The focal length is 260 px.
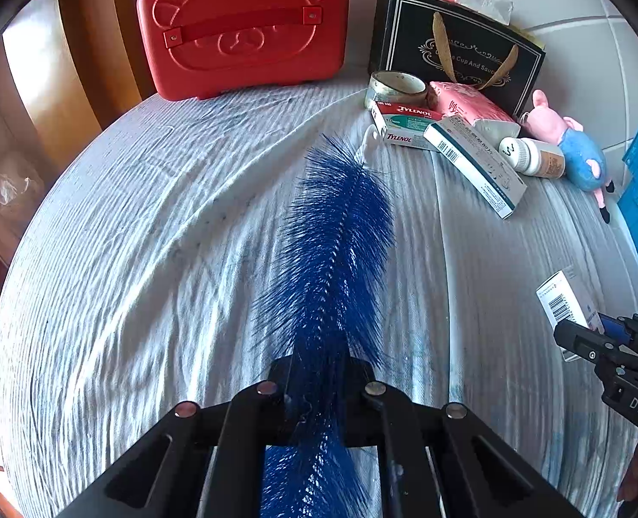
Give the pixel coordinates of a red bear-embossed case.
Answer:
(242, 36)

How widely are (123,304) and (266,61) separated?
0.344 meters

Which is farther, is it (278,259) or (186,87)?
(186,87)

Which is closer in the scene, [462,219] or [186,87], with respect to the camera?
[462,219]

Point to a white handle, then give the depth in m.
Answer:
(369, 145), 0.261 m

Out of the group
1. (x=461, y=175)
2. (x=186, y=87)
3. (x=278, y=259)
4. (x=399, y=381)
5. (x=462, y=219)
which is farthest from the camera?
(x=186, y=87)

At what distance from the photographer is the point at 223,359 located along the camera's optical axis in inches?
5.83

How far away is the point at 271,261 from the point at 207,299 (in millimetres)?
53

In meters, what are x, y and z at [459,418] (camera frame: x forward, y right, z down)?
(0.058, 0.041, 0.046)

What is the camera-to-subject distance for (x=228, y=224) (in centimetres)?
20.2

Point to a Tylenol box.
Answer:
(405, 124)

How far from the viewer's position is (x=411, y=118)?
0.869 feet

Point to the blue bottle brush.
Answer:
[341,246]

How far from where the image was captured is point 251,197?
0.712 ft

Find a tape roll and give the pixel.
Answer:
[399, 89]

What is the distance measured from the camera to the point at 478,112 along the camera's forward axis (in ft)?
0.799

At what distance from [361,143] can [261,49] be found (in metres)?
0.203

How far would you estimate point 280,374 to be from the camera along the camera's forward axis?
0.079m

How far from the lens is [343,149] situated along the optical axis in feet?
0.836

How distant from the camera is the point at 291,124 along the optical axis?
0.281 m

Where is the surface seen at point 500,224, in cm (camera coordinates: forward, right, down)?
(21.5, 18.0, -3.6)

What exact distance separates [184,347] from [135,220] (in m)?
0.141
